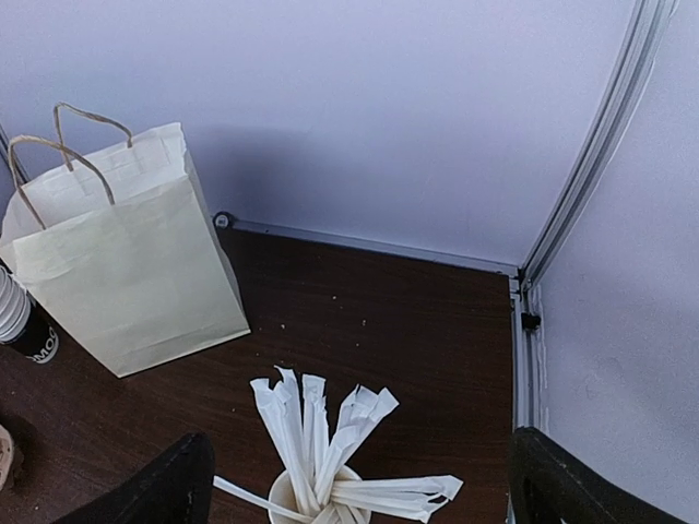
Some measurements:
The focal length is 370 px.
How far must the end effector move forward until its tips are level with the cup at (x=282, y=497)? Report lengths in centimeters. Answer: ~10.9cm.
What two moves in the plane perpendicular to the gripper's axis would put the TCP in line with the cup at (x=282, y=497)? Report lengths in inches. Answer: Left: 2.6in / down: 8.6in.
